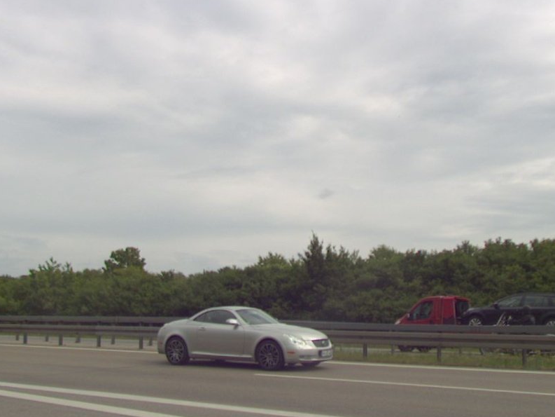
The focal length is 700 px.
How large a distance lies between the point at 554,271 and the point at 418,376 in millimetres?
24121

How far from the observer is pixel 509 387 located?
11.7 metres

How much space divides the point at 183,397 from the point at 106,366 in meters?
6.72

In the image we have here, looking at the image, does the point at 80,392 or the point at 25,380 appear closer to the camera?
the point at 80,392

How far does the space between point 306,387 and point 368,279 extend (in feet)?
91.7

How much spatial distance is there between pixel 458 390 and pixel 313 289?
30184 mm

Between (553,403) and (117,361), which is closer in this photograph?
(553,403)

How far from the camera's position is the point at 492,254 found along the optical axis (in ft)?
128

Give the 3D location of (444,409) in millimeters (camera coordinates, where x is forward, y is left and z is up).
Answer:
(9022, -2200, -2561)

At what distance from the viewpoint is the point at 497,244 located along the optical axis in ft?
132

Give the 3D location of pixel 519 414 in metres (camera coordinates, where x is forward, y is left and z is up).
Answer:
(8.64, -3.03, -2.50)

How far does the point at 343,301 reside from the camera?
39847mm

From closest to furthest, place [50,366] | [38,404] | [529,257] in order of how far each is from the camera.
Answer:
1. [38,404]
2. [50,366]
3. [529,257]

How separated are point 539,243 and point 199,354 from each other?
26.1 m

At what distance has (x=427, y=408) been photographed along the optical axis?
922cm

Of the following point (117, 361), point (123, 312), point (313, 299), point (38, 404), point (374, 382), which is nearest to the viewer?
point (38, 404)

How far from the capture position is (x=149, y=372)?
14.7 metres

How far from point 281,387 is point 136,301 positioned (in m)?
38.3

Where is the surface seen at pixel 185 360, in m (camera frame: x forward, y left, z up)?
(15.80, 2.11, -3.40)

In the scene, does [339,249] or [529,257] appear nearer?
[529,257]

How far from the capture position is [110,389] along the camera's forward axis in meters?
11.4

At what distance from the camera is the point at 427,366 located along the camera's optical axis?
16466 mm

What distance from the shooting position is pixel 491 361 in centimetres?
1625
